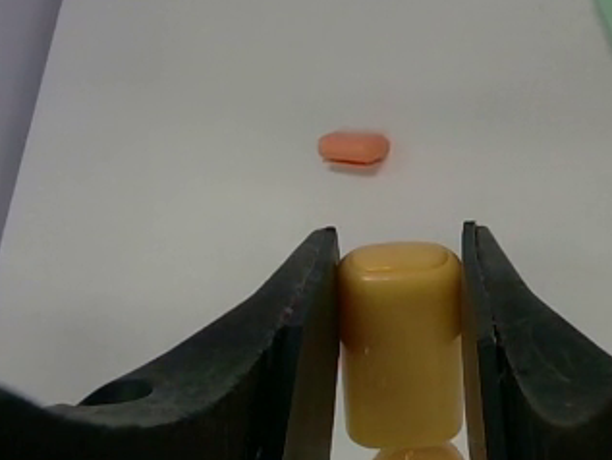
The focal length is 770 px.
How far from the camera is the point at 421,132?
17.31 inches

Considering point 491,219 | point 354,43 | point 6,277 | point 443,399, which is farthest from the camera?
point 6,277

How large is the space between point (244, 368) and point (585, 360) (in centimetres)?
3.7

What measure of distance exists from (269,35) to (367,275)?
0.440 metres

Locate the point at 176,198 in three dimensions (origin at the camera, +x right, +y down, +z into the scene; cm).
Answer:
(-9.5, -2.5, 59.4)

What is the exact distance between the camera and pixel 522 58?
39.9 cm

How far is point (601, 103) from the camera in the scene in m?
0.362

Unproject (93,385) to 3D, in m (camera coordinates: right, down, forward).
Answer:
(-0.157, 0.115, 0.622)

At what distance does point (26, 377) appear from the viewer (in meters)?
0.690

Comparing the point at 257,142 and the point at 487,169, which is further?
the point at 257,142

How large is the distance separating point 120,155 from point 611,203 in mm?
430

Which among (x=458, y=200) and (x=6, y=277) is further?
(x=6, y=277)

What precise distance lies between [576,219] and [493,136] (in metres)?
0.070

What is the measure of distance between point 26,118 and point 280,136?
1.253ft

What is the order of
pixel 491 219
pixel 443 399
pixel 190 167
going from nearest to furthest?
pixel 443 399
pixel 491 219
pixel 190 167

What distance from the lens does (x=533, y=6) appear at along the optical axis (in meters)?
0.399

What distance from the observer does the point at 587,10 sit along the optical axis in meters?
0.374

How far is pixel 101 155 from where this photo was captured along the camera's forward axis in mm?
679

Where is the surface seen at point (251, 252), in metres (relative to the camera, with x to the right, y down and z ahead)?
(-0.034, 0.014, 0.525)

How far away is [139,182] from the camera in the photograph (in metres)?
0.629

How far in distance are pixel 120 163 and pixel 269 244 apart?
201mm

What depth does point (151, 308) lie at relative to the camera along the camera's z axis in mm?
589

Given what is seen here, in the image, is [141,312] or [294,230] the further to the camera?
[141,312]
